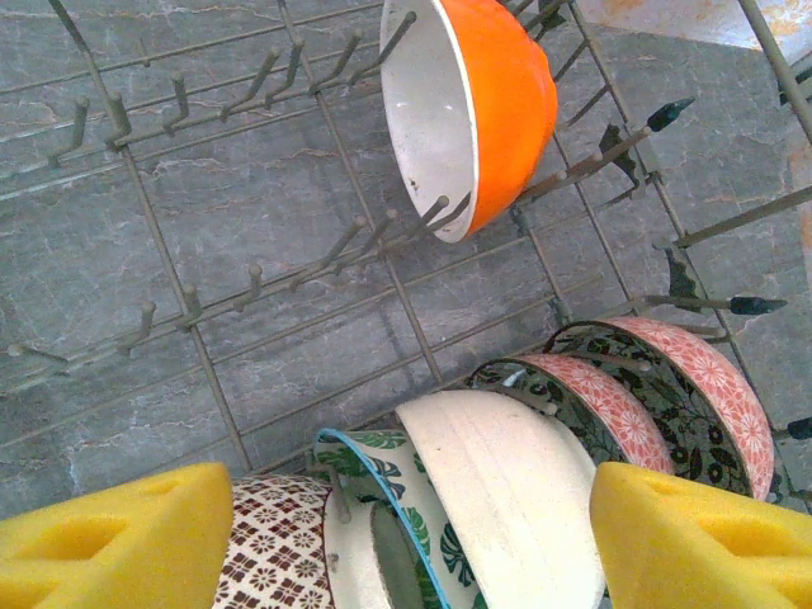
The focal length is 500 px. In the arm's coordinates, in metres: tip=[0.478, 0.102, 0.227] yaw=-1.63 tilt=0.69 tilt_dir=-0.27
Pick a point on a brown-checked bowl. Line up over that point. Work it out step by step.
Brown-checked bowl: at (273, 552)
Spot straight below the gripper: (367, 449)
Gap right in the picture ≈ -0.031 m
Gap up in the picture ≈ -0.033 m
Picture right, in the arm's axes = (cos(yaw), sin(yaw)) = (cos(-1.63), sin(-1.63)) = (-0.059, -0.998)
Picture up, in the arm's axes = (-sin(yaw), cos(yaw)) = (0.998, -0.059)
Move = gap right × picture right + gap up × picture up = -0.031 × (-0.059, -0.998) + (-0.033) × (0.998, -0.059) = (-0.031, 0.033) m
Goal = tip + move = (0.478, 0.102) + (-0.031, 0.033) = (0.447, 0.135) m
Distance to move = √((-0.031)² + 0.033²) = 0.045 m
Lined up already (within 0.02 m)? 0.045 ≥ 0.02, so no
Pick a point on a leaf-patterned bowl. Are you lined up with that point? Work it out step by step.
Leaf-patterned bowl: at (406, 501)
Spot straight below the gripper: (367, 449)
Gap right in the picture ≈ 0.013 m
Gap up in the picture ≈ -0.017 m
Picture right, in the arm's axes = (cos(yaw), sin(yaw)) = (cos(-1.63), sin(-1.63)) = (-0.059, -0.998)
Picture up, in the arm's axes = (-sin(yaw), cos(yaw)) = (0.998, -0.059)
Move = gap right × picture right + gap up × picture up = 0.013 × (-0.059, -0.998) + (-0.017) × (0.998, -0.059) = (-0.018, -0.012) m
Goal = tip + move = (0.478, 0.102) + (-0.018, -0.012) = (0.460, 0.090) m
Distance to move = √((-0.018)² + (-0.012)²) = 0.022 m
Lined up (within 0.02 m)? 0.022 ≥ 0.02, so no
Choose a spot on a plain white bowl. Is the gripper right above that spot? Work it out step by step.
Plain white bowl: at (508, 501)
Spot straight below the gripper: (367, 449)
Gap right in the picture ≈ 0.046 m
Gap up in the picture ≈ -0.016 m
Picture right, in the arm's axes = (cos(yaw), sin(yaw)) = (cos(-1.63), sin(-1.63)) = (-0.059, -0.998)
Picture up, in the arm's axes = (-sin(yaw), cos(yaw)) = (0.998, -0.059)
Move = gap right × picture right + gap up × picture up = 0.046 × (-0.059, -0.998) + (-0.016) × (0.998, -0.059) = (-0.019, -0.045) m
Goal = tip + move = (0.478, 0.102) + (-0.019, -0.045) = (0.459, 0.057) m
Distance to move = √((-0.019)² + (-0.045)²) = 0.049 m
Lined up (within 0.02 m)? 0.049 ≥ 0.02, so no
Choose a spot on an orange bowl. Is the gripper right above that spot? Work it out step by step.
Orange bowl: at (476, 108)
Spot straight below the gripper: (367, 449)
Gap right in the picture ≈ 0.034 m
Gap up in the picture ≈ 0.121 m
Picture right, in the arm's axes = (cos(yaw), sin(yaw)) = (cos(-1.63), sin(-1.63)) = (-0.059, -0.998)
Picture up, in the arm's axes = (-sin(yaw), cos(yaw)) = (0.998, -0.059)
Move = gap right × picture right + gap up × picture up = 0.034 × (-0.059, -0.998) + 0.121 × (0.998, -0.059) = (0.119, -0.041) m
Goal = tip + move = (0.478, 0.102) + (0.119, -0.041) = (0.597, 0.061) m
Distance to move = √(0.119² + (-0.041)²) = 0.126 m
Lined up (within 0.02 m)? 0.126 ≥ 0.02, so no
